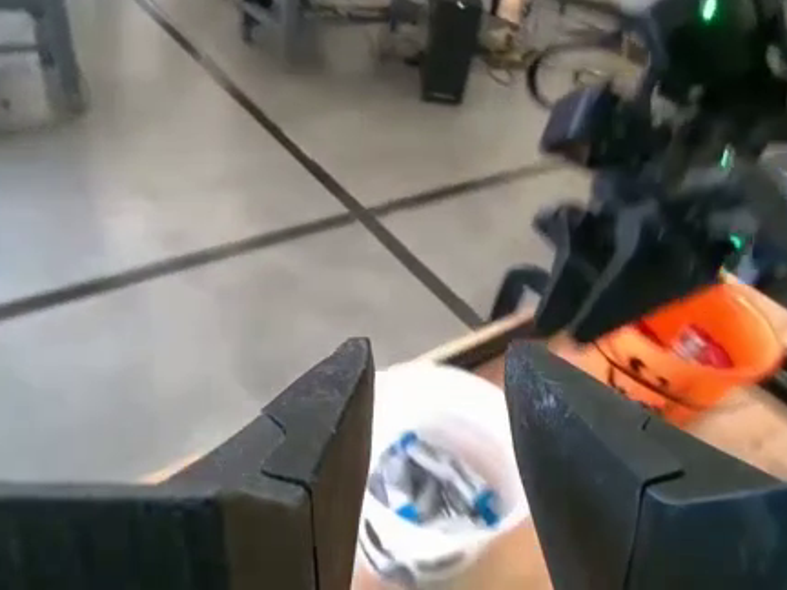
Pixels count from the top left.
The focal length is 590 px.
remaining stroke from fingertips to the white bucket located at (432, 479) = 301 mm
Up/down to aim the fingers at the white bucket located at (432, 479) (camera frame) = Down
